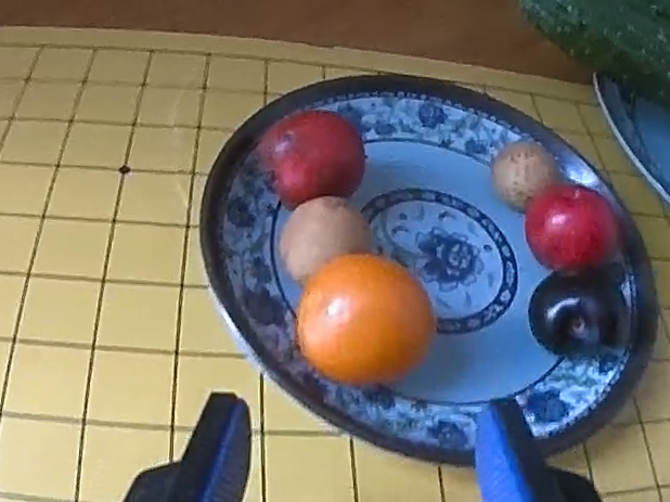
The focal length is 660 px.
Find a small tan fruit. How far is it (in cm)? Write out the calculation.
Pixel: (322, 229)
Edges: (280, 252), (362, 216)
Size in the image = sqrt((362 - 280)^2 + (252 - 216)^2) = 90 px
True size ≈ 2.4 cm
Depth = focal length * true size / size in the image = 660 * 2.4 / 90 = 17.6 cm
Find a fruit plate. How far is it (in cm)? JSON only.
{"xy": [430, 136], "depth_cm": 24.6}
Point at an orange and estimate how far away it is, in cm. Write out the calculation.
Pixel: (364, 317)
Edges: (297, 319), (434, 319)
Size in the image = 434 - 297 = 137 px
True size ≈ 3.4 cm
Depth = focal length * true size / size in the image = 660 * 3.4 / 137 = 16.4 cm
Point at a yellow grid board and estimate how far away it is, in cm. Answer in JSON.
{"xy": [21, 342], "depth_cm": 16.7}
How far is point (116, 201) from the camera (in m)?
0.204
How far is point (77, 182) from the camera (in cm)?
20.5
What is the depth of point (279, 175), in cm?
19.2
